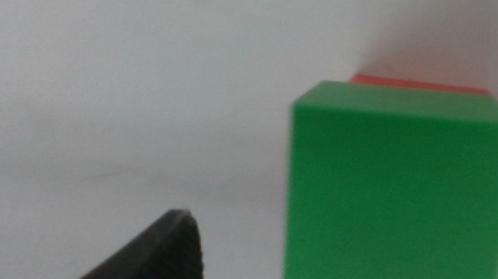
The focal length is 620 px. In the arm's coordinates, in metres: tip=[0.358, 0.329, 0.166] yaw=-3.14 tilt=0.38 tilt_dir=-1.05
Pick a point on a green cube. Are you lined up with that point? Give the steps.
Green cube: at (402, 151)
Spot straight below the gripper: (393, 225)
Error right in the image ~ 0.002 m
Error up in the image ~ 0.017 m
Image right, in the arm's axes = (cos(yaw), sin(yaw)) = (cos(-3.14), sin(-3.14)) = (-1.000, -0.002)
Image up, in the arm's axes = (-sin(yaw), cos(yaw)) = (0.002, -1.000)
Move = error right * image right + error up * image up = 0.002 * (-1.000, -0.002) + 0.017 * (0.002, -1.000) = (-0.002, -0.017) m
New position = tip + move = (0.358, 0.329) + (-0.002, -0.017) = (0.356, 0.312) m
Length of the move = sqrt((-0.002)**2 + (-0.017)**2) = 0.017 m
Lined up (within 0.02 m)? 0.017 < 0.02, so yes
